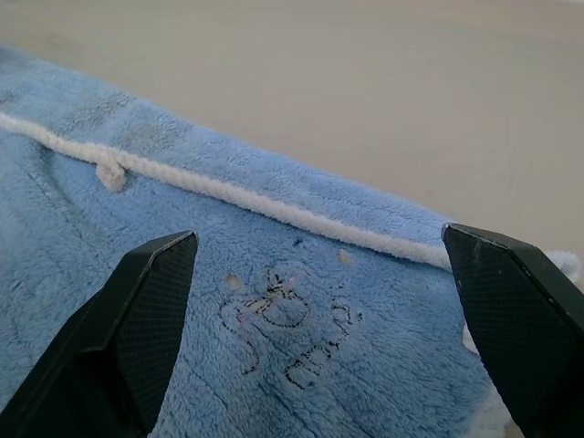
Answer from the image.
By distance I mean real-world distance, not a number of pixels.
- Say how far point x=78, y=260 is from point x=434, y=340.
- 138 millimetres
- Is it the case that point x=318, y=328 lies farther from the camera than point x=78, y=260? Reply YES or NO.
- NO
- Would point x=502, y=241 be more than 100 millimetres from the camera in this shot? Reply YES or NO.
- NO
